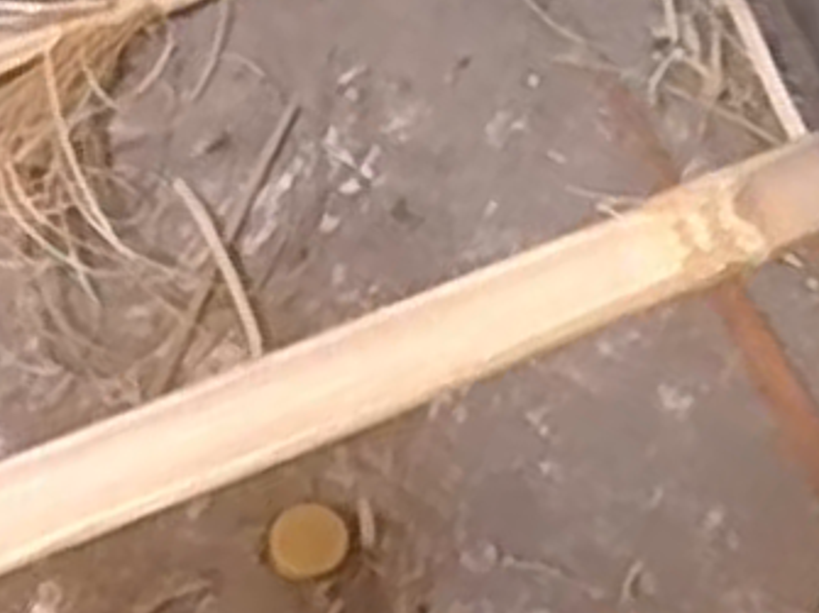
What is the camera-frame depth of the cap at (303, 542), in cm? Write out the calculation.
Opposite edges: (265, 542), (353, 542)
Real size across the view ~ 4.5 cm
Apparent size = 353 - 265 = 88 px
Focal length ~ 1670 px
Distance from the camera = focal length * real size / apparent size = 1670 * 4.5 / 88 = 85.4 cm
